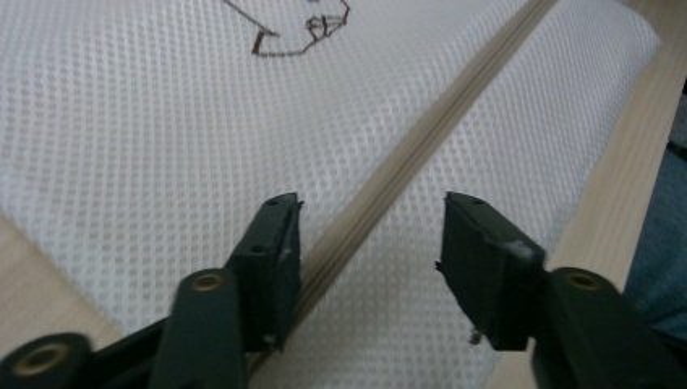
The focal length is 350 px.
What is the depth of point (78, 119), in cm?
13.7
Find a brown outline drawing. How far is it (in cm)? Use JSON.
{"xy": [318, 21], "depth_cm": 17.8}
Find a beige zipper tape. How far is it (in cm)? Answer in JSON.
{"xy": [324, 261], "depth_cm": 11.4}
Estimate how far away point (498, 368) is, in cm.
11.2
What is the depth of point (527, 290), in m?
0.069
